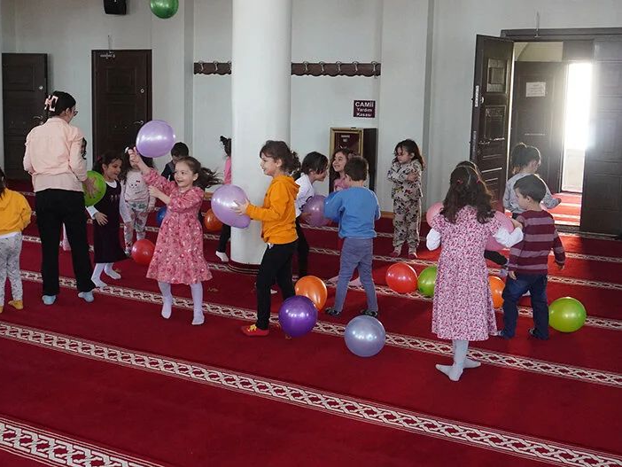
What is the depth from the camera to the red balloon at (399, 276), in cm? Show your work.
Opposite edges: (401, 262), (401, 294)
Physical size across the view: about 26.7 cm
Size in pixels = 294 - 262 = 32 px
Focal length: about 860 px
Distance from the camera = focal length * physical size / size in pixels = 860 * 26.7 / 32 = 717.6 cm
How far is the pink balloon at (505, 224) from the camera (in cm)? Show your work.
Opposite edges: (506, 213), (495, 251)
Physical size across the view: about 24.6 cm
Size in pixels = sqrt((506 - 495)^2 + (251 - 213)^2) = 40 px
Distance from the camera = focal length * physical size / size in pixels = 860 * 24.6 / 40 = 528.9 cm
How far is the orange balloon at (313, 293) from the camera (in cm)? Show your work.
Opposite edges: (295, 282), (325, 303)
Physical size across the view: about 28.2 cm
Size in pixels = sqrt((325 - 295)^2 + (303 - 282)^2) = 37 px
Distance from the camera = focal length * physical size / size in pixels = 860 * 28.2 / 37 = 655.5 cm
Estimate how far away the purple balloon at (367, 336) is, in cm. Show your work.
Opposite edges: (343, 336), (386, 336)
Physical size across the view: about 28.1 cm
Size in pixels = 386 - 343 = 43 px
Distance from the camera = focal length * physical size / size in pixels = 860 * 28.1 / 43 = 562.0 cm
